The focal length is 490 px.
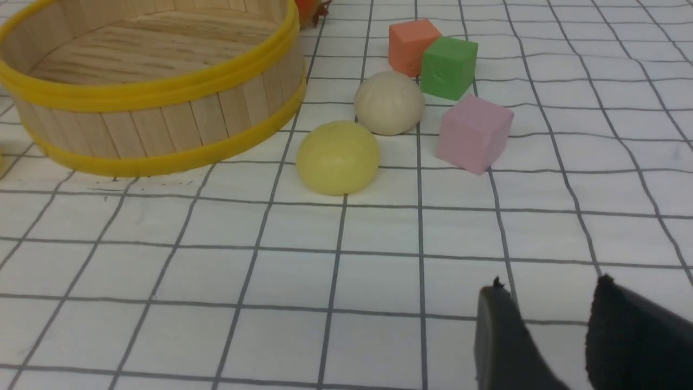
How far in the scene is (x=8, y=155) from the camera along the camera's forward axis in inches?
15.85

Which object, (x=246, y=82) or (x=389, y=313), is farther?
(x=246, y=82)

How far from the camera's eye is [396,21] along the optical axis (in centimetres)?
53.9

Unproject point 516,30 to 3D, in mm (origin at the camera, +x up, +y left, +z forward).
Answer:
(179, -165, 508)

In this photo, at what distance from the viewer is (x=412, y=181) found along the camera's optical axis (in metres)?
0.350

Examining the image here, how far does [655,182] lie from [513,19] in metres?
0.270

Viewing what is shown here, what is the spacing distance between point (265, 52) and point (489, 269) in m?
0.213

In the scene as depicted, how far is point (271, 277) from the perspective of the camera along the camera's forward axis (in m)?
0.296

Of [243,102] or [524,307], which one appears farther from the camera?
[243,102]

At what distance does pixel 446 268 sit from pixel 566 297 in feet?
0.220

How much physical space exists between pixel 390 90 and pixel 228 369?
0.739 feet

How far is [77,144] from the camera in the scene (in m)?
0.352

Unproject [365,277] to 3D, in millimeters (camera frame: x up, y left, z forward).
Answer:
(-44, -5, 292)

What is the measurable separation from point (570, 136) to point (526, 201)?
0.274 feet

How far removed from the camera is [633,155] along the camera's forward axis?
0.355 meters

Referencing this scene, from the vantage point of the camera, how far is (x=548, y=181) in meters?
0.341

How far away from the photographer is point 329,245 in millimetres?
312

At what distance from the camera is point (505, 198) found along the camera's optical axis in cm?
33.2

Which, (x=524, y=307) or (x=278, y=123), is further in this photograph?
(x=278, y=123)

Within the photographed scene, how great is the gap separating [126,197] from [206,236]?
0.258 feet

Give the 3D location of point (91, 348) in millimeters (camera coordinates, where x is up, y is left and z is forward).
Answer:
(-78, 144, 268)
